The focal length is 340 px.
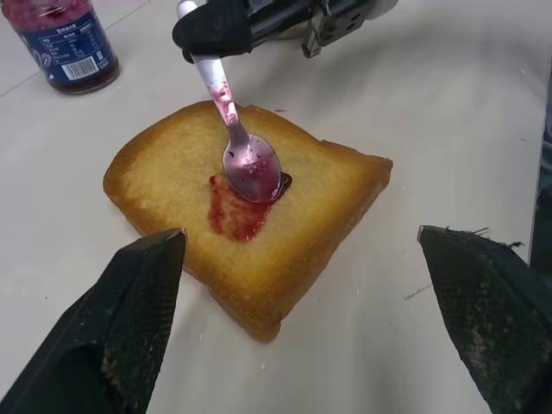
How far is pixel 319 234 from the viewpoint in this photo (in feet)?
0.524

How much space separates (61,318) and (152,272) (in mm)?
19

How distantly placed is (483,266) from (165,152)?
174mm

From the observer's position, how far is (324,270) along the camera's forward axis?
0.170 metres

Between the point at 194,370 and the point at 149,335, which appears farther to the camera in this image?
the point at 194,370

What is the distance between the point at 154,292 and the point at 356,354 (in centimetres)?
10.2

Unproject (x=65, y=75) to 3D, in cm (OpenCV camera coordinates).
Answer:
(-16.3, -10.3, 26.1)

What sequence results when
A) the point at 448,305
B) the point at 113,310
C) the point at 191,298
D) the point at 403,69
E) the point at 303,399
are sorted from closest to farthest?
1. the point at 113,310
2. the point at 448,305
3. the point at 303,399
4. the point at 191,298
5. the point at 403,69

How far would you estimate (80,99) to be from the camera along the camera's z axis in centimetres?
27.4

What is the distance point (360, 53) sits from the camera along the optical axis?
0.284 m

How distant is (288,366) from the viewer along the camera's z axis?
0.144 metres

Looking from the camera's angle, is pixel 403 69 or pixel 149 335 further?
pixel 403 69

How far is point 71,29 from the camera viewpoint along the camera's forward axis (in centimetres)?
24.1

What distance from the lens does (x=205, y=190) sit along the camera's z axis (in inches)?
6.97

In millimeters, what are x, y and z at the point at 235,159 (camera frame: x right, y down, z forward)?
(-21, -24, 170)

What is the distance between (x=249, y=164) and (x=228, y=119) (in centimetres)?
2.6

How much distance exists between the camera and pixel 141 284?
0.069 metres

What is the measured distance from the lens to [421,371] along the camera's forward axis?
140 mm

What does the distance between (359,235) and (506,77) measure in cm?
18.6

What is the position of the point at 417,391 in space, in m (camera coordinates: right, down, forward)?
(0.056, 0.073, 0.136)

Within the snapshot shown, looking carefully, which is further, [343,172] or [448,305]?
[343,172]

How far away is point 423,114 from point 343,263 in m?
0.130

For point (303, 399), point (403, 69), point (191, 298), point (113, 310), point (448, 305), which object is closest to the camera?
point (113, 310)
